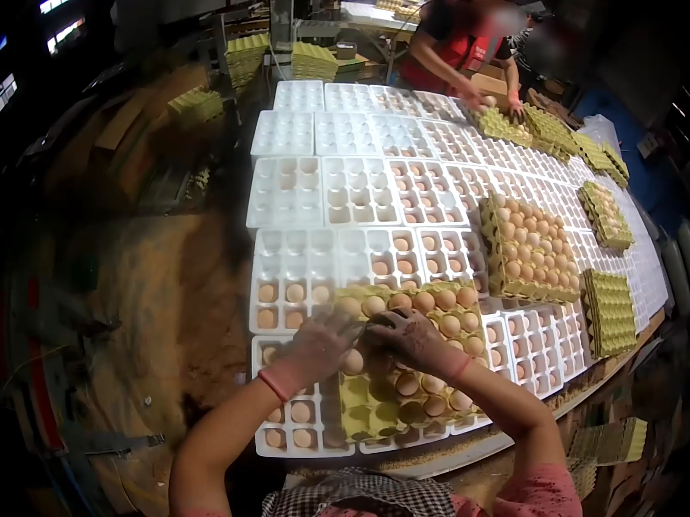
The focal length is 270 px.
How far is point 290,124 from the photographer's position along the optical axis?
2.567 ft

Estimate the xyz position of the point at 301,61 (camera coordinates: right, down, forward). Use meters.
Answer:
(-0.200, -0.884, 0.939)

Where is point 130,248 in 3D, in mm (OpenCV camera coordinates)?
(-1571, -62, 1463)

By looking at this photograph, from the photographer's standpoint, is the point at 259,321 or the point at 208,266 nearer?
the point at 259,321

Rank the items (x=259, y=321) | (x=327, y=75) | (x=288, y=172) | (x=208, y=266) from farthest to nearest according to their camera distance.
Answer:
(x=208, y=266) > (x=327, y=75) > (x=288, y=172) > (x=259, y=321)

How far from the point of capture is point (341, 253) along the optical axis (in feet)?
1.93

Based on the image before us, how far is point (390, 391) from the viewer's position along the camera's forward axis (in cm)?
42.4

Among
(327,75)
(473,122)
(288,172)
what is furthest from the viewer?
(327,75)

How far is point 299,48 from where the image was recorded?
970mm

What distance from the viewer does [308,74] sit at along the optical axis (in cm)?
102.9

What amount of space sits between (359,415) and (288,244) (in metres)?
0.39

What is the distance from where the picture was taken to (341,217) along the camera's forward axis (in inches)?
25.08

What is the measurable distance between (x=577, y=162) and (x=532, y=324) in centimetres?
114.7

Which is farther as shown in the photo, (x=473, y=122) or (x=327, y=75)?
(x=327, y=75)

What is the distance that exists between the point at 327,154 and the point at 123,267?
1.67 m

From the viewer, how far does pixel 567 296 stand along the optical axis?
0.51 m

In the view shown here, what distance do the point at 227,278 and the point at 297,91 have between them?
108.4cm

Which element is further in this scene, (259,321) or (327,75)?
(327,75)

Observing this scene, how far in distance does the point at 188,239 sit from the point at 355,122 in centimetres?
133.3

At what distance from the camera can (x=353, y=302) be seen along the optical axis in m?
0.47

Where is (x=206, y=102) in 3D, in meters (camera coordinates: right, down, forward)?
(-0.860, -0.960, 1.263)

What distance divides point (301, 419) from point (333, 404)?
2.80 inches

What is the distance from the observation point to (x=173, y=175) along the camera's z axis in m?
1.54
